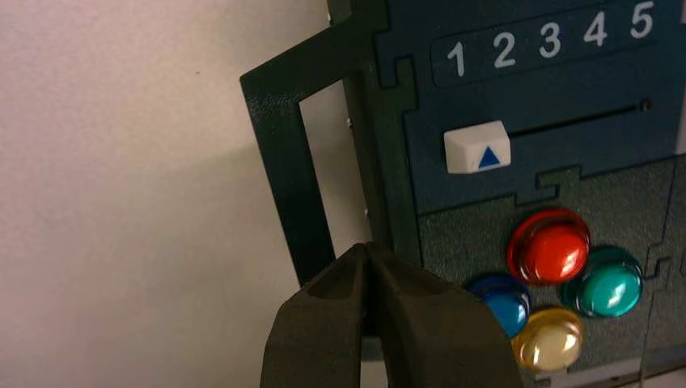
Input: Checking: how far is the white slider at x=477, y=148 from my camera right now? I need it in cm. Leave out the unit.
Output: 10.7
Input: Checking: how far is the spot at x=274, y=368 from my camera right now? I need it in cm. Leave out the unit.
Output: 6.9
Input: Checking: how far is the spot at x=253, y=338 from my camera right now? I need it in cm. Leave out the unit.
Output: 24.7
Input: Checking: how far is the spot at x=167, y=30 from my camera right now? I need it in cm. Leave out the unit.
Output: 17.8
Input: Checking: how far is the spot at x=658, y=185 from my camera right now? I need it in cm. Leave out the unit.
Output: 13.7
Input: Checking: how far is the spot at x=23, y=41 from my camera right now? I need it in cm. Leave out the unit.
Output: 17.4
